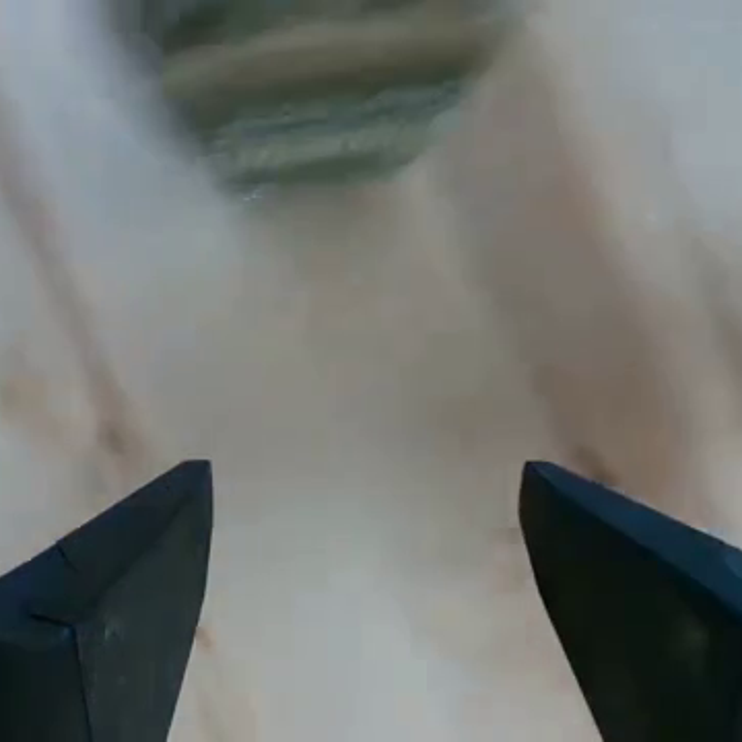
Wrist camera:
Straight-line range from the fingertips to the green-lidded jar located at (x=310, y=83): 3.4 inches.
